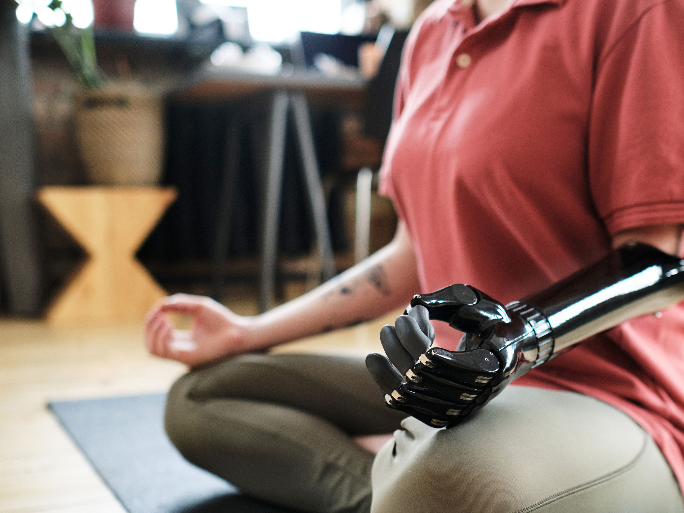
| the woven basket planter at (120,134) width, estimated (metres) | 0.29 |
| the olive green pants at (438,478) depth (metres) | 1.47 |
